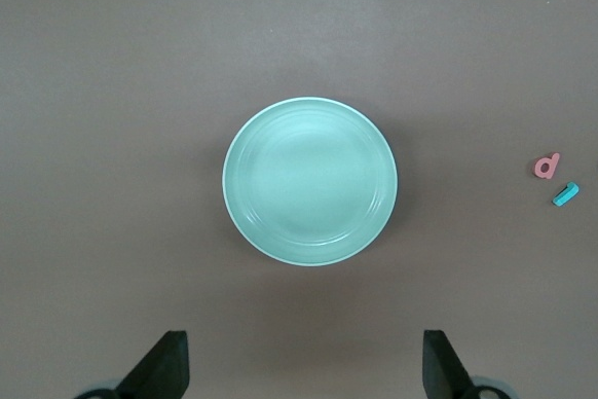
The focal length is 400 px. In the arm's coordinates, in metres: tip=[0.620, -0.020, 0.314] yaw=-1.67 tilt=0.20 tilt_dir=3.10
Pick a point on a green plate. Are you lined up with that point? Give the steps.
Green plate: pixel (309, 181)
Going straight down, the gripper lands at: (319, 164)
Error right in the image ≈ -0.012 m
Error up in the image ≈ -0.020 m
Image right, in the arm's axes = (cos(yaw), sin(yaw)) = (cos(-1.67), sin(-1.67)) = (-0.099, -0.995)
Image up, in the arm's axes = (-sin(yaw), cos(yaw)) = (0.995, -0.099)
Move = error right · image right + error up · image up = -0.012 · (-0.099, -0.995) + (-0.020) · (0.995, -0.099) = (-0.019, 0.014) m
New position = tip + move = (0.620, -0.020) + (-0.019, 0.014) = (0.601, -0.006) m
Distance to move = √((-0.019)² + 0.014²) = 0.024 m
Lined up (within 0.02 m)? 0.024 ≥ 0.02, so no
